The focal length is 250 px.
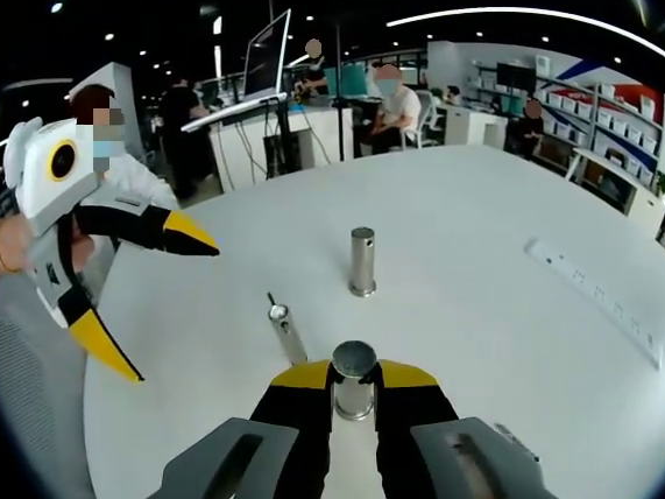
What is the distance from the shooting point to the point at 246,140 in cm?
170.3

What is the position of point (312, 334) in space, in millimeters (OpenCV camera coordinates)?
(-17, 72, 201)

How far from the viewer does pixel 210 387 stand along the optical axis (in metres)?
0.159

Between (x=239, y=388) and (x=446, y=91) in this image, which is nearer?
(x=239, y=388)

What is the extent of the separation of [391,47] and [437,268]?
5.933 m

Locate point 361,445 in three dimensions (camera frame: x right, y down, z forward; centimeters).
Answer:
(1.8, 12.7, 12.2)

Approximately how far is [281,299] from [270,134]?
1.856 meters

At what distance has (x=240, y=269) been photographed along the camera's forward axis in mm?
276

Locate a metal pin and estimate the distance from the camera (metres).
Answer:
(352,365), 0.102 metres

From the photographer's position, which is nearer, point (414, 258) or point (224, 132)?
point (414, 258)

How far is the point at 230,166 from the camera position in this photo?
5.835 feet

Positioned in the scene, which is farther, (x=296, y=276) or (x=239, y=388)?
(x=296, y=276)

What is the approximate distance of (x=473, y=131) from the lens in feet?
8.655

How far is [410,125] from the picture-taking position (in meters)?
2.037

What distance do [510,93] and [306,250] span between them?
4088 millimetres

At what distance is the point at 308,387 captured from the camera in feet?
0.268

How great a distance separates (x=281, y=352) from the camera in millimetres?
187

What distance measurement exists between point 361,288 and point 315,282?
51 millimetres
